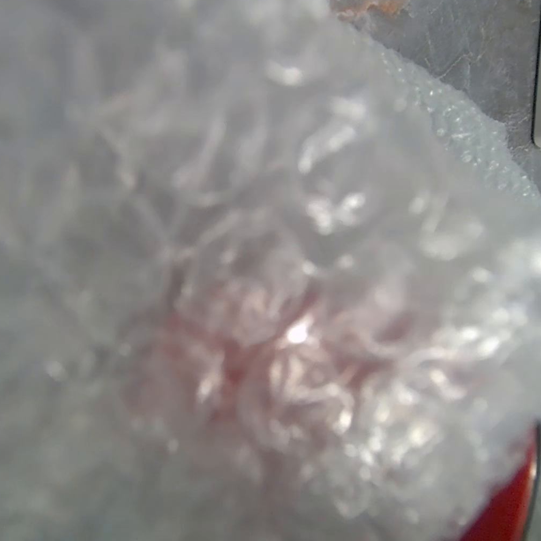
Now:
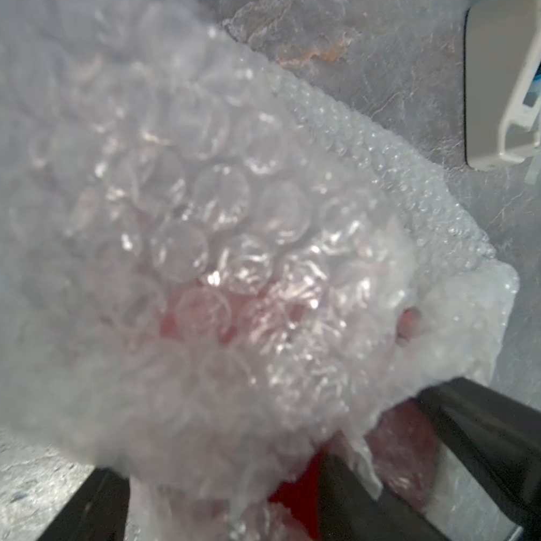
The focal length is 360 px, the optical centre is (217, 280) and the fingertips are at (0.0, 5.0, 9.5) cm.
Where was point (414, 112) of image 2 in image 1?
[480, 80]
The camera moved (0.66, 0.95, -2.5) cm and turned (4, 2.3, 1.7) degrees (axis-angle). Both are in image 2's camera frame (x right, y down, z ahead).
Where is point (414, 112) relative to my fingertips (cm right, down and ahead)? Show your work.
Match in image 1: (480, 80)
Lens distortion: small
With the camera's turn undone = (480, 80) rotated by (-4, -2.3, -1.7) degrees = (445, 110)
Shift in x = 445 - 414 = 31 px
Pixels from centre = 445 - 217 = 228 px
Depth = (focal length * move right - pixels from centre * move ahead) / shift = (360 * 0.66 - 228 * (-2.5)) / 31 = (237.6 - (-570)) / 31 = 807.6 / 31 = 26.1 cm
Right of the camera ~ 14.3 cm
Down from the camera ~ -11.4 cm
From the fingertips = (right, down, depth) - fingertips = (14.3, -11.4, 26.1) - (0.0, 5.0, 9.5) = (14.3, -16.4, 16.6) cm
Between the fingers? no
